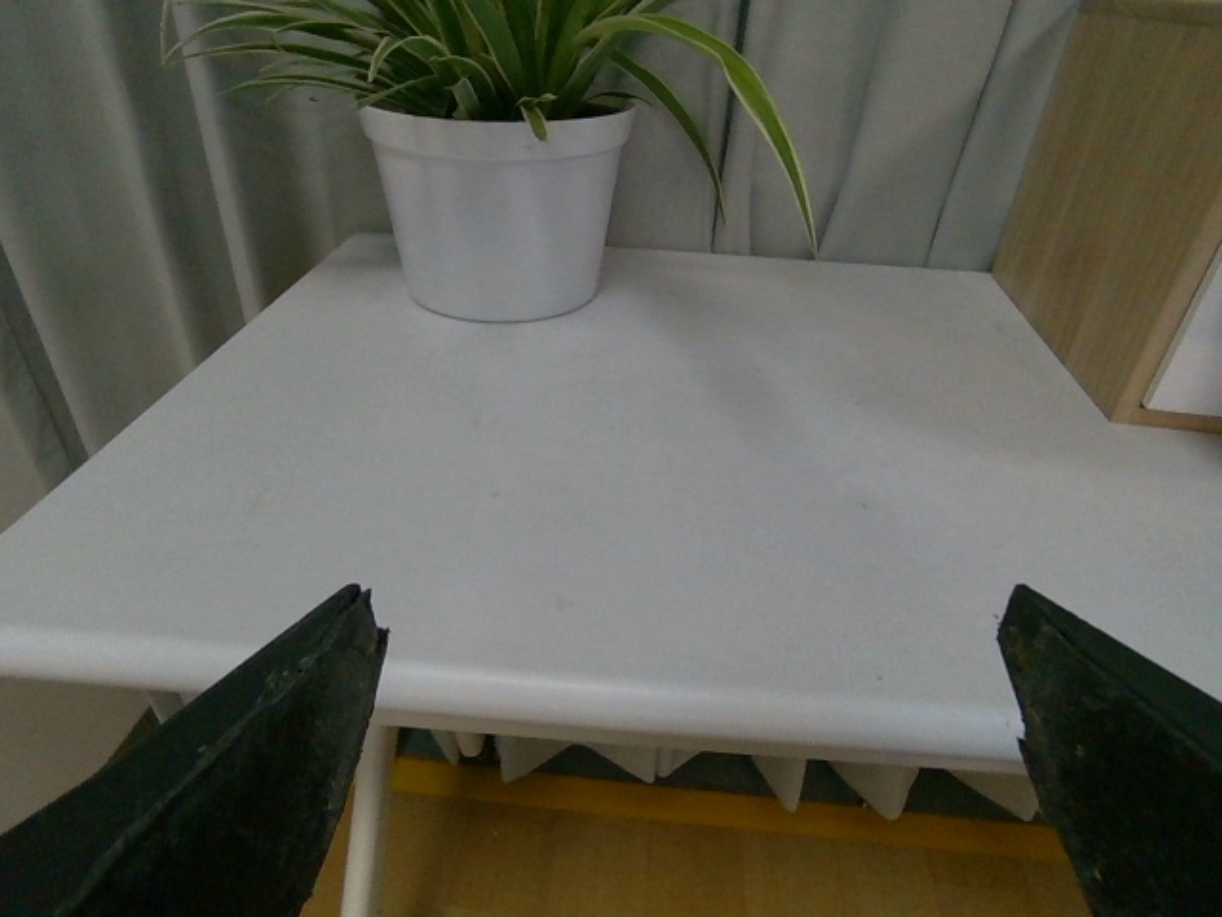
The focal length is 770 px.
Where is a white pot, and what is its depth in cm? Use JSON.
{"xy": [499, 211], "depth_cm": 47.2}
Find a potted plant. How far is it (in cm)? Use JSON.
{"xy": [493, 125], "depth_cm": 43.0}
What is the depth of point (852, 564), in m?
0.338
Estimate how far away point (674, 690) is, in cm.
27.4
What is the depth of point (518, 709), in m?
0.270
